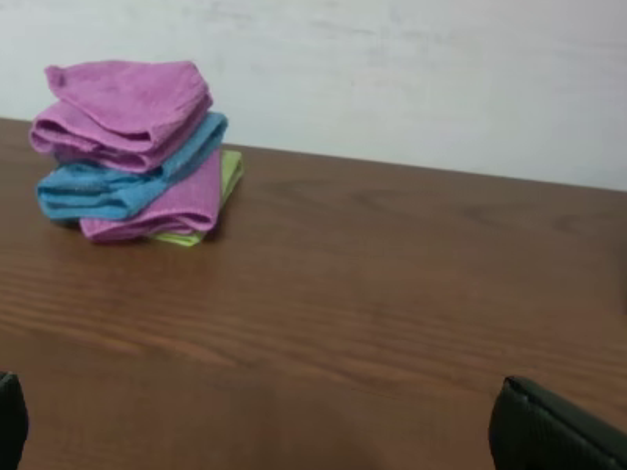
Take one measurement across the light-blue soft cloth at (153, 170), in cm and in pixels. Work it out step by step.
Real span ~ 15.7 cm
Endpoints: (43, 209), (213, 150)
Span in pixels = sqrt((213 - 43)**2 + (209 - 150)**2) = 180 px
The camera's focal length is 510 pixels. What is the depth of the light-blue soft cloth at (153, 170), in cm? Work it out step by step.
Distance from the camera = focal length * real span / span in pixels = 510 * 15.7 / 180 = 44.5 cm
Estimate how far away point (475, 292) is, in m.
0.408
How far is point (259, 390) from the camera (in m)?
0.309
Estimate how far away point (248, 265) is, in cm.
42.0
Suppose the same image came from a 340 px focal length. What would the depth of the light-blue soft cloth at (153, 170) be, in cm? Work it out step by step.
Distance from the camera = focal length * real span / span in pixels = 340 * 15.7 / 180 = 29.7 cm
